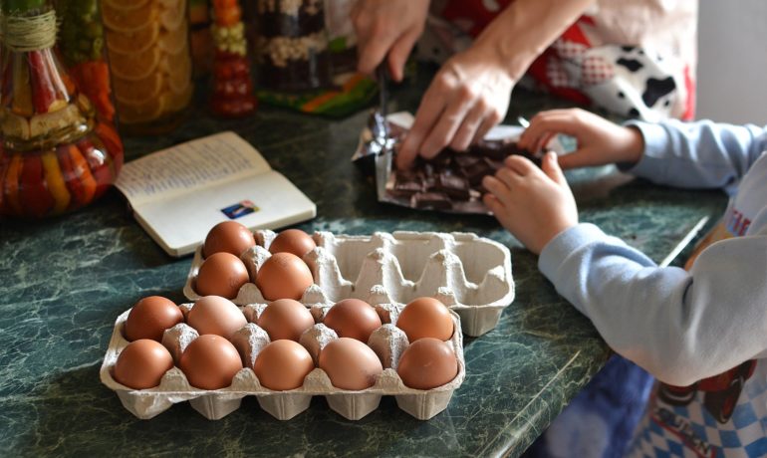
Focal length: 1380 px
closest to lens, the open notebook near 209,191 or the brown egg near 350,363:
the brown egg
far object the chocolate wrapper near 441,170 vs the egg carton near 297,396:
the chocolate wrapper
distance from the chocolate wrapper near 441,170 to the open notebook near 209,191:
22cm
